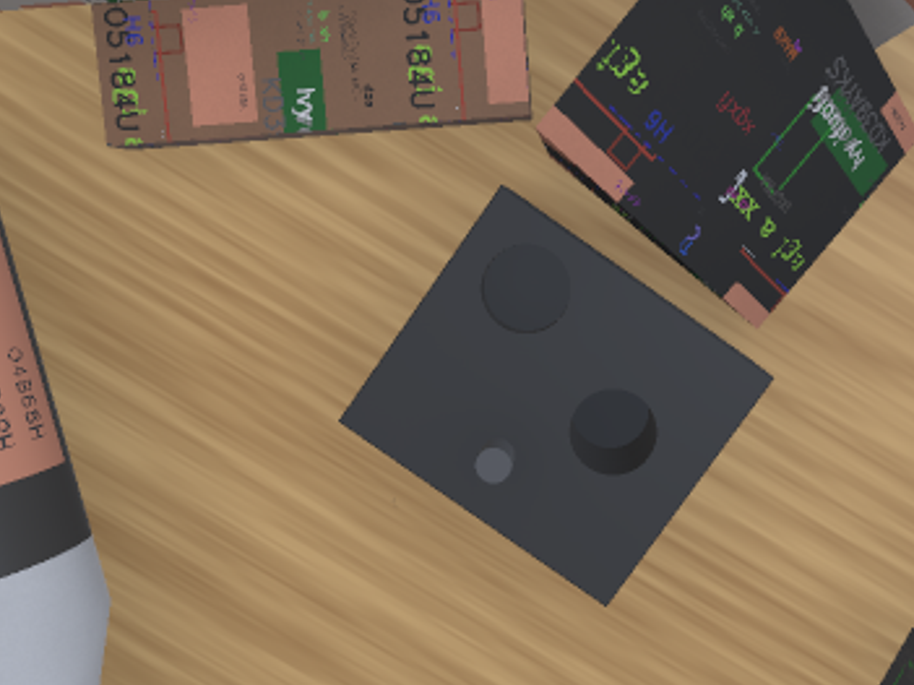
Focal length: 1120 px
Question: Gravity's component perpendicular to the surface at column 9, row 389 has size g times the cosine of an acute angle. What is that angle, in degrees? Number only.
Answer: 73

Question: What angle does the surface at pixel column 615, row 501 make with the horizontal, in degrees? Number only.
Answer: 0

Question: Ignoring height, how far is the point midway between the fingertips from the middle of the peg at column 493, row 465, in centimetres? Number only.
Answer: 3.3

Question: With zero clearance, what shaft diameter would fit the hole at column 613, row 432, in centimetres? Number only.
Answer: 1.9

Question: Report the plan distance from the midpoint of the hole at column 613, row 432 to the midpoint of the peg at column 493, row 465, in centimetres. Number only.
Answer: 2.5

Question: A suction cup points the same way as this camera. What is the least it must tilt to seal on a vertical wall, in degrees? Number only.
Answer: 81

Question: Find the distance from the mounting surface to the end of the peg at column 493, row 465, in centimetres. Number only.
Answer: 1.0

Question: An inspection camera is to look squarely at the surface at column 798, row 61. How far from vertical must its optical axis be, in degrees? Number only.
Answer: 50

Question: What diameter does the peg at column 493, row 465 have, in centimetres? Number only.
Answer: 0.7

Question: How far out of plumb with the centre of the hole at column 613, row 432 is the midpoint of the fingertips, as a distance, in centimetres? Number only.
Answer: 2.8

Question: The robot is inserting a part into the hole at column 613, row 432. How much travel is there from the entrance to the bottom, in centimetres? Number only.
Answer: 3.0

